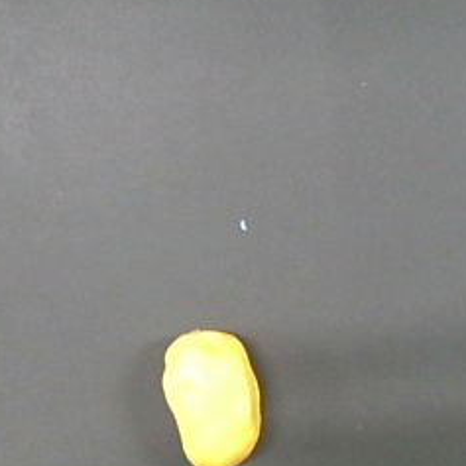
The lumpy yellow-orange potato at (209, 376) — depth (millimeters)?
490mm.
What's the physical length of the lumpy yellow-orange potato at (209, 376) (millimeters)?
91mm.
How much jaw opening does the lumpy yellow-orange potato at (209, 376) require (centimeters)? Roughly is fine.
6cm.
